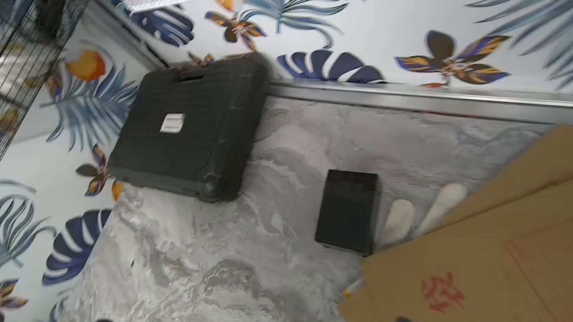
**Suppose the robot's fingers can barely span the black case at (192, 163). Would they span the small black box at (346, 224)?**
Yes.

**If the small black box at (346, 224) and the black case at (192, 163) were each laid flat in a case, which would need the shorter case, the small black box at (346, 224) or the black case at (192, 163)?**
The small black box.

